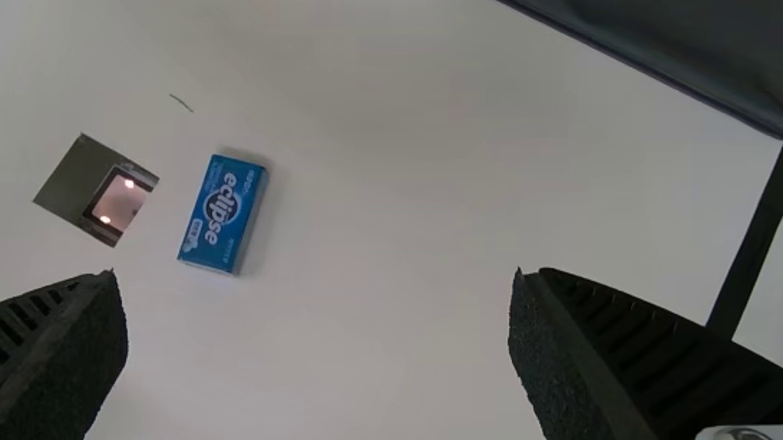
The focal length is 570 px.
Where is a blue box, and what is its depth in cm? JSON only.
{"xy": [221, 222], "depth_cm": 37.2}
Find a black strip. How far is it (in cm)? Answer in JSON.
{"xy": [737, 287], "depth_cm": 39.5}
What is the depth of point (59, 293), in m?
0.102
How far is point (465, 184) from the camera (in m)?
0.408
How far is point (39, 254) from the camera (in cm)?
39.1
